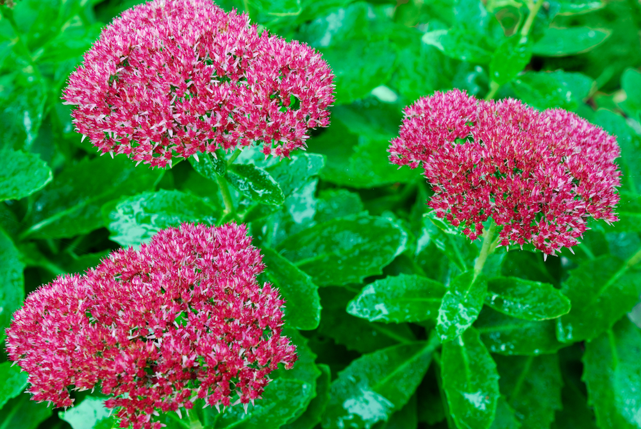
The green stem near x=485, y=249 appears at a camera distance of 359 mm.
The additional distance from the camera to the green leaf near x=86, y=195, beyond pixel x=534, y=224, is 116 mm.
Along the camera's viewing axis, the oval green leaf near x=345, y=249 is 405 mm out.
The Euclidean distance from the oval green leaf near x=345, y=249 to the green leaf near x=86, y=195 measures 164 mm.
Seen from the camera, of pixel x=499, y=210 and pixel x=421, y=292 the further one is pixel x=421, y=292.
